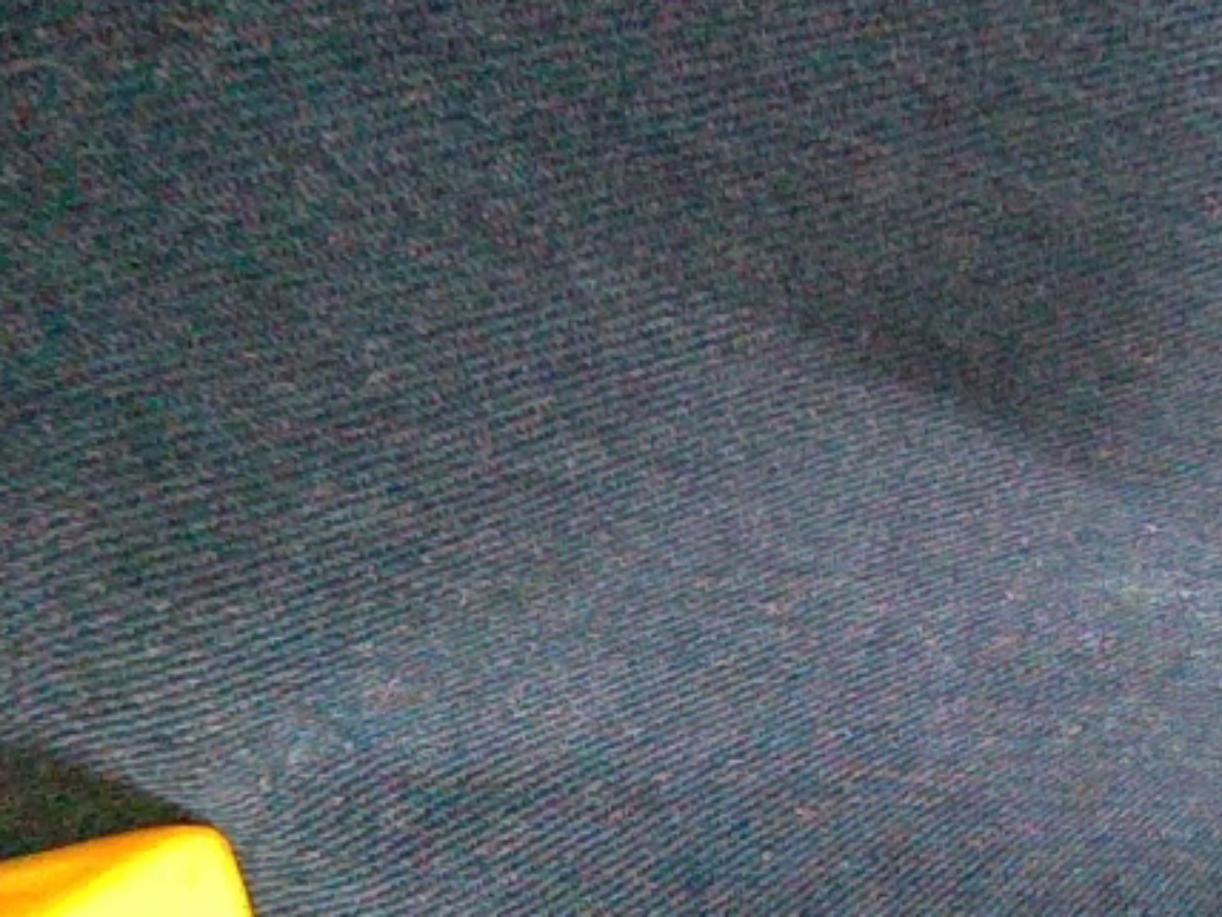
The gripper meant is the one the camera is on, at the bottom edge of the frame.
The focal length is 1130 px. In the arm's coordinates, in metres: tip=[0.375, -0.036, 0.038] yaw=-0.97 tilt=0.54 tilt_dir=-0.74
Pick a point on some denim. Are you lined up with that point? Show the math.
Denim: at (800, 404)
Spot straight below the gripper: (683, 762)
Offset right in the image ~ 0.015 m
Offset up in the image ~ 0.034 m
Image right, in the arm's axes = (cos(yaw), sin(yaw)) = (cos(-0.97), sin(-0.97)) = (0.565, -0.825)
Image up, in the arm's axes = (-sin(yaw), cos(yaw)) = (0.825, 0.565)
Move = offset right * image right + offset up * image up = 0.015 * (0.565, -0.825) + 0.034 * (0.825, 0.565) = (0.037, 0.007) m
Target = tip + move = (0.375, -0.036) + (0.037, 0.007) = (0.412, -0.029) m
Distance to move = sqrt(0.037**2 + 0.007**2) = 0.038 m
Lined up (within 0.02 m)? 0.038 >= 0.02, so no
